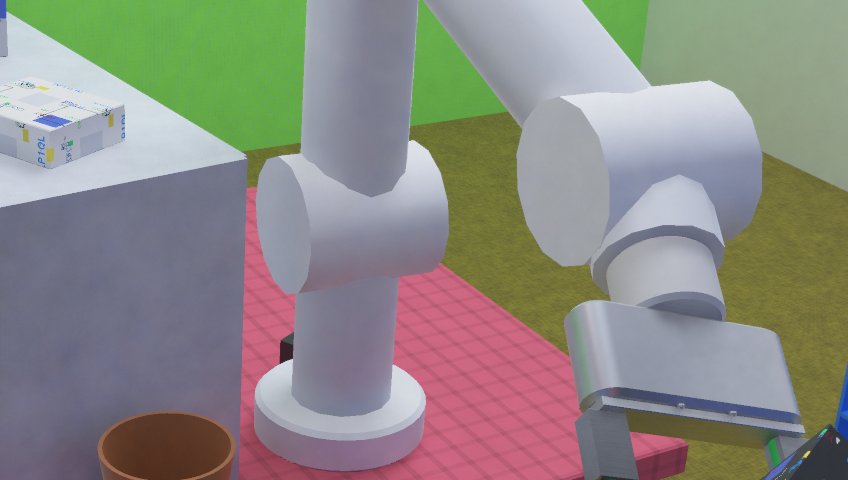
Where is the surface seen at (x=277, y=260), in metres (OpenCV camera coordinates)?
(-0.110, 0.015, 1.161)

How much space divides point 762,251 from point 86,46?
5.565 feet

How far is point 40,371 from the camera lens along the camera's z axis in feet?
3.335

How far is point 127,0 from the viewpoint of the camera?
371.8 centimetres

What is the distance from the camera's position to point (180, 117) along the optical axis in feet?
3.693

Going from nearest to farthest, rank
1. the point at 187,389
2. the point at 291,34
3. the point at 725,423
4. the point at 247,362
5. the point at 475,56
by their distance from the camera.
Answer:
1. the point at 725,423
2. the point at 475,56
3. the point at 187,389
4. the point at 247,362
5. the point at 291,34

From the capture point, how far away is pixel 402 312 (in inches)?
56.83

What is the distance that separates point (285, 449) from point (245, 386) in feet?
0.405

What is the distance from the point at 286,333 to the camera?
1388 mm

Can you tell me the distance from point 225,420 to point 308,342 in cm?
9.1

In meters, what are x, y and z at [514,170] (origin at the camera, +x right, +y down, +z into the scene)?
(0.239, -0.184, 4.077)

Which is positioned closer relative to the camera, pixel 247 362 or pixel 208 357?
pixel 208 357

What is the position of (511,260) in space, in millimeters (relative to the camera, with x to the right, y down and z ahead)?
(201, 47, 3550)

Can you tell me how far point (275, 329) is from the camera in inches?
54.87

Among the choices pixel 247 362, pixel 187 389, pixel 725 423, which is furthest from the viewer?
pixel 247 362

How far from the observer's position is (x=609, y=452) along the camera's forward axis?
0.808 metres

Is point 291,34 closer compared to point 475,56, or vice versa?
point 475,56

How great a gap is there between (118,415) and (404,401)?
0.249 m

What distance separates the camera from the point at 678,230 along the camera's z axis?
35.11 inches

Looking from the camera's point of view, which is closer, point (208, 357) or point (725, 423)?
point (725, 423)

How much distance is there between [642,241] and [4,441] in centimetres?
44.3

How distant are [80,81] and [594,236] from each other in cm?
47.1

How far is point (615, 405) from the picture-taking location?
2.702 feet
